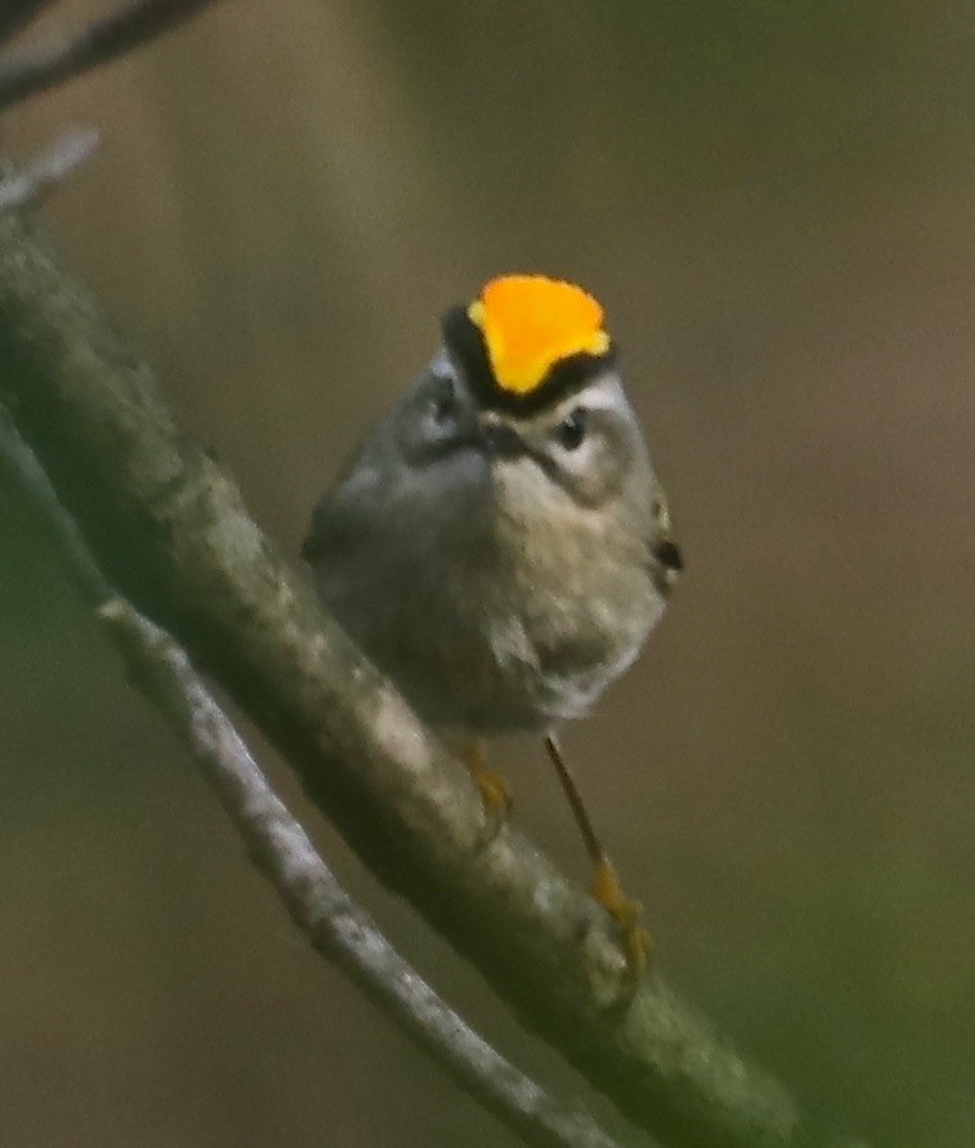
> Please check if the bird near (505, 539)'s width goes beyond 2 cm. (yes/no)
yes
